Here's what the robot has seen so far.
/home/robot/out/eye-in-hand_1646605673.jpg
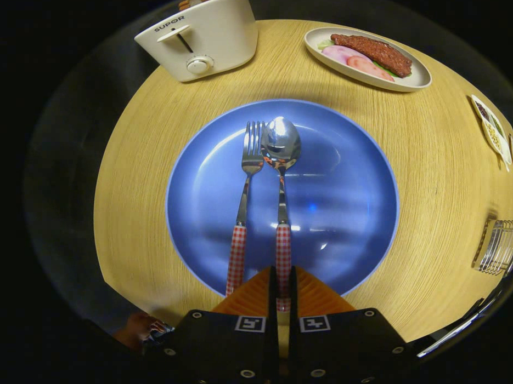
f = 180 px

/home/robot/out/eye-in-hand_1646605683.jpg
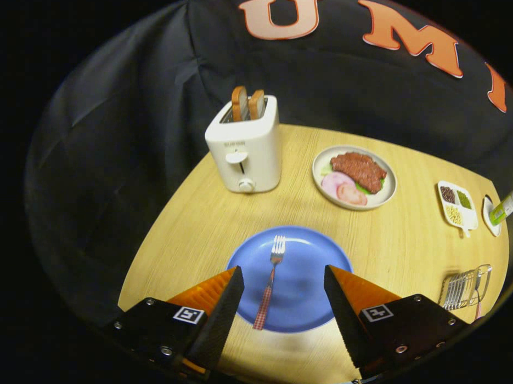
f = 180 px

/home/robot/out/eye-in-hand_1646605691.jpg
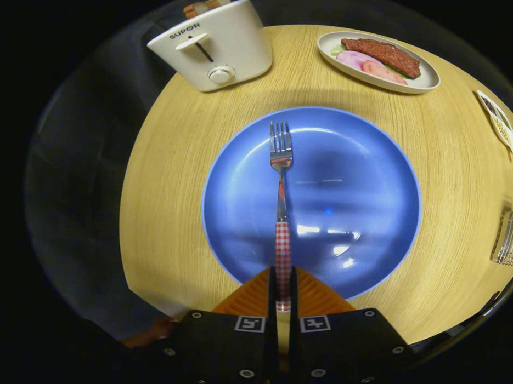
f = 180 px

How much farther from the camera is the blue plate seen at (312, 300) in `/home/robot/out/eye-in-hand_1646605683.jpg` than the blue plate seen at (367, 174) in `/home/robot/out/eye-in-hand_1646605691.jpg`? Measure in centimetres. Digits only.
7.1
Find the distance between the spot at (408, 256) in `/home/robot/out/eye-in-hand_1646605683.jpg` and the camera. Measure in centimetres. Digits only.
22.6
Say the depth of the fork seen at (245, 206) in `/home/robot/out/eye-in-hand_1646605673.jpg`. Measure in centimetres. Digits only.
16.1
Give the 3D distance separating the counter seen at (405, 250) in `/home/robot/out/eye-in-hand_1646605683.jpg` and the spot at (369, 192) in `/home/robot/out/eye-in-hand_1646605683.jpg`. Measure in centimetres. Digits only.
16.7
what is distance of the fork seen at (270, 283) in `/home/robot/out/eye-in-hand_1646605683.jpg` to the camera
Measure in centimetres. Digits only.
24.6
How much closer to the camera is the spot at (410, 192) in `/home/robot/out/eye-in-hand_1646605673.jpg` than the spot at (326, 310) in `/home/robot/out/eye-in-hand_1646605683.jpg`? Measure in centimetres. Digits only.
5.7
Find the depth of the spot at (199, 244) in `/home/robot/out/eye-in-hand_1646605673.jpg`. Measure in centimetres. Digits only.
16.9
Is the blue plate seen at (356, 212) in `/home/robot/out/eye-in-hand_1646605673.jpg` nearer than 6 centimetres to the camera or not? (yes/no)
no
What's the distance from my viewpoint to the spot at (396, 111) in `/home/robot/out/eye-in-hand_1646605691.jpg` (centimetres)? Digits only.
14.8
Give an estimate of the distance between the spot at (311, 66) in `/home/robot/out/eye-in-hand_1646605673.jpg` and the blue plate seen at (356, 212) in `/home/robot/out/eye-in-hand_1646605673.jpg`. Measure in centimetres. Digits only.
21.9
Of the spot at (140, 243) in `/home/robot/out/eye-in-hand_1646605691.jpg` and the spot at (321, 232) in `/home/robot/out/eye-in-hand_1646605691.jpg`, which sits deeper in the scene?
spot at (140, 243) in `/home/robot/out/eye-in-hand_1646605691.jpg`
